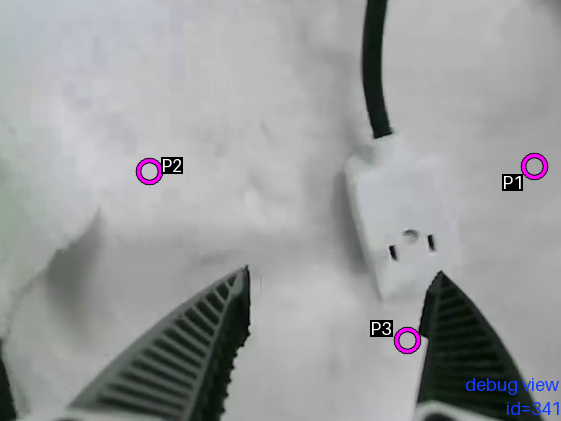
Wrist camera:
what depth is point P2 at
137 mm.
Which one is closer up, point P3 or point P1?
Point P1.
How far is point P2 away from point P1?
123 mm.
